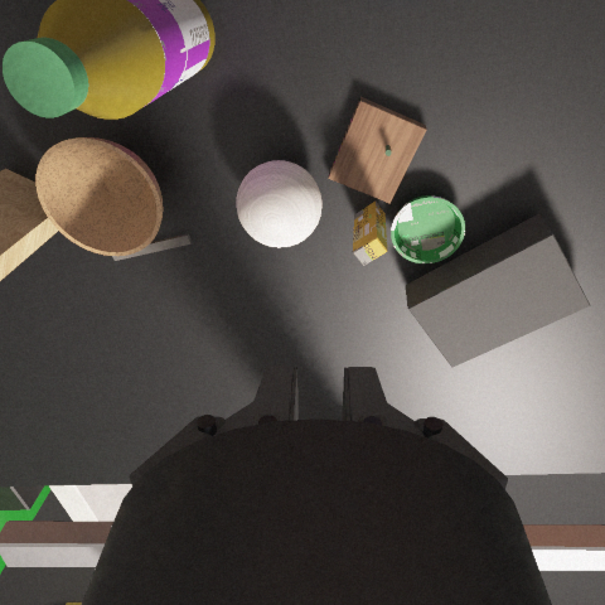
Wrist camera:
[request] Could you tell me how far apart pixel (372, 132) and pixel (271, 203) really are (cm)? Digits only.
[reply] 9.5
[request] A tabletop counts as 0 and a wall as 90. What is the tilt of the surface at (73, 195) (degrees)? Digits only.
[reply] 58
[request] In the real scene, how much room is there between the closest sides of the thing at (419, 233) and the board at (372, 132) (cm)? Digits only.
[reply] 1.0
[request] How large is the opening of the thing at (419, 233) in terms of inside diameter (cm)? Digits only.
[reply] 5.5
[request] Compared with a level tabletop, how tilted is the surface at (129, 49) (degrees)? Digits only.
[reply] 66
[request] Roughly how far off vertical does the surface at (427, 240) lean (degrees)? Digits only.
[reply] 90
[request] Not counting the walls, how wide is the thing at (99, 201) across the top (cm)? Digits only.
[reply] 8.9
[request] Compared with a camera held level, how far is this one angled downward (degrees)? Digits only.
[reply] 55
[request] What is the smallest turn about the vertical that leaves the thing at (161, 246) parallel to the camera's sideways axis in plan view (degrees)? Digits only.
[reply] 17
